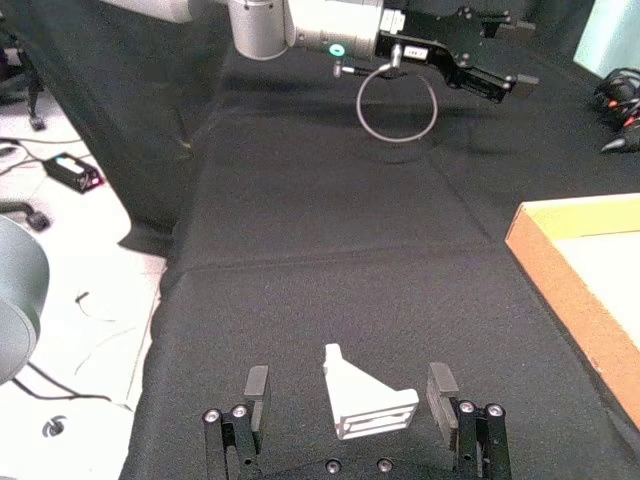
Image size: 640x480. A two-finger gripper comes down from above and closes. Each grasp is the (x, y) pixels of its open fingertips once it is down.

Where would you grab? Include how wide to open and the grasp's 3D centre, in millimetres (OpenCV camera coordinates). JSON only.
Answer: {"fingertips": [[299, 380], [429, 437]], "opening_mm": 75, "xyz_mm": [23, 92, 216]}

